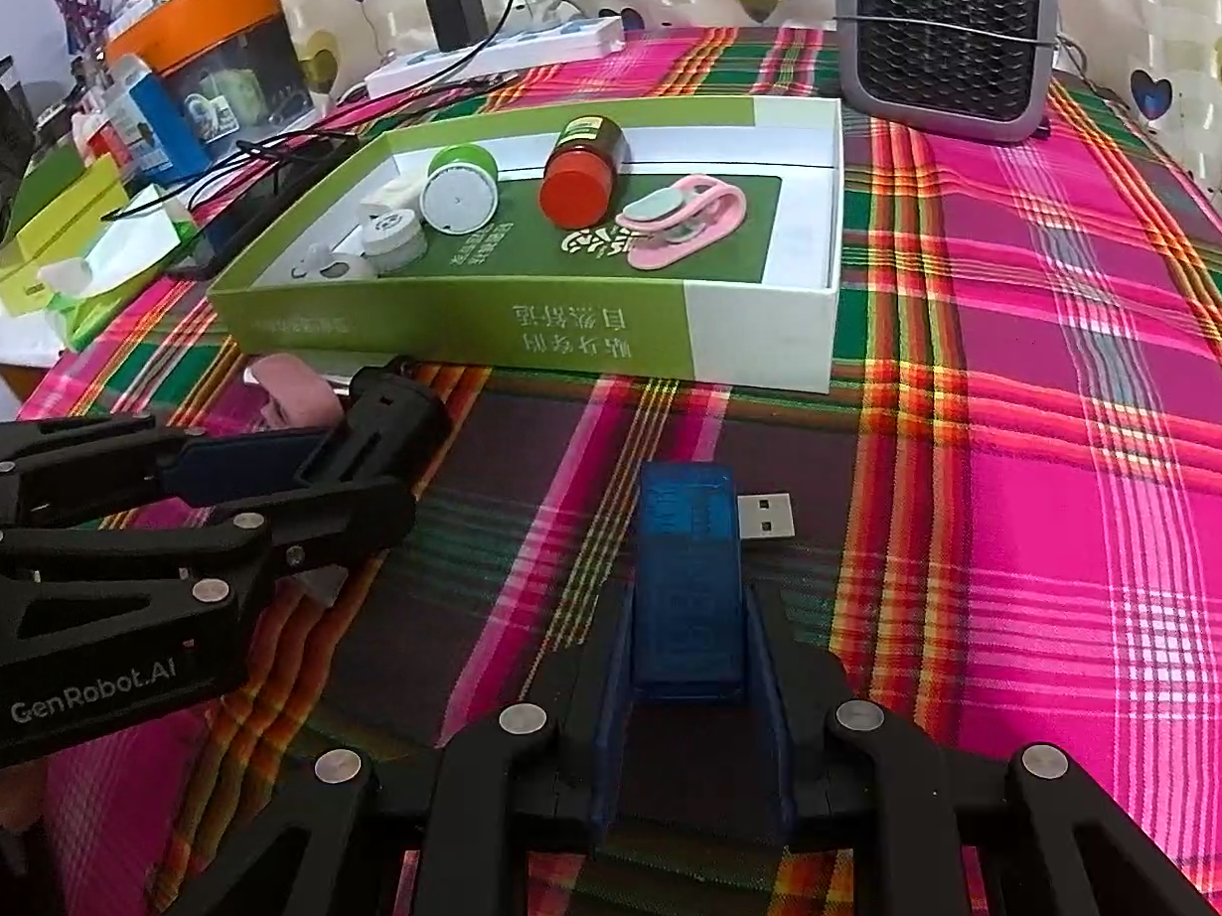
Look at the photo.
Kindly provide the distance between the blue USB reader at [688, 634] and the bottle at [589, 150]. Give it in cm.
approx 19 cm
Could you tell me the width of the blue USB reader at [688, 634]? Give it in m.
Somewhere near 0.02 m.
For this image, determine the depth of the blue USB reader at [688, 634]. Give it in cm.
Estimated at 11 cm.
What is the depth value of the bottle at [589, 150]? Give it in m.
Its depth is about 0.22 m.
